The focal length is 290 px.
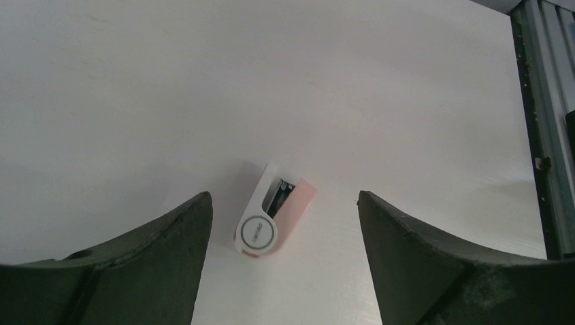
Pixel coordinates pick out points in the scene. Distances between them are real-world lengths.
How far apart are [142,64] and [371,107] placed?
0.670 ft

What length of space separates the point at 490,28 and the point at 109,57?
1.441 ft

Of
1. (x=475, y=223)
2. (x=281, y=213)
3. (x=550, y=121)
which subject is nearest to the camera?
(x=281, y=213)

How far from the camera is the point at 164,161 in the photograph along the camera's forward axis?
8.40 inches

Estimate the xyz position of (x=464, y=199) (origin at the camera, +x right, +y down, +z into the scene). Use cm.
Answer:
(15.6, 3.3, 25.6)

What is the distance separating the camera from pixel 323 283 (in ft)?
0.661

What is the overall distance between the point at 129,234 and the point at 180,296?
3.0 centimetres

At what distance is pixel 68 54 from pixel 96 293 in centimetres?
24.7

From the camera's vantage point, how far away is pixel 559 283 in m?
0.043

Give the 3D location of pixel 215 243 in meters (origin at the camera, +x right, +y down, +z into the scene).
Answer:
(-0.049, 0.055, 0.197)

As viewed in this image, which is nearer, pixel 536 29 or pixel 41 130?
pixel 41 130

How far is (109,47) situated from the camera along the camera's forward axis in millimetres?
243

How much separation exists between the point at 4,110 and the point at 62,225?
0.097 meters

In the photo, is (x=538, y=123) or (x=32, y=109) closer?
(x=32, y=109)

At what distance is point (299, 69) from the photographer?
27.6 centimetres

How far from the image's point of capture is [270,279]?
0.641 ft

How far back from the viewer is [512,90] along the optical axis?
0.333 metres

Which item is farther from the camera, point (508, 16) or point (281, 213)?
point (508, 16)

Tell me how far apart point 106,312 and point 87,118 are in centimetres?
19.7

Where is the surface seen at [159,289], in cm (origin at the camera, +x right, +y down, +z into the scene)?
(-3.8, 3.8, 8.7)

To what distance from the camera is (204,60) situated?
25.7 cm

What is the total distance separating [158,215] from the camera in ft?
0.648

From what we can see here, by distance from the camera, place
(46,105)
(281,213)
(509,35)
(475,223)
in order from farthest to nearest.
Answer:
(509,35) → (475,223) → (46,105) → (281,213)
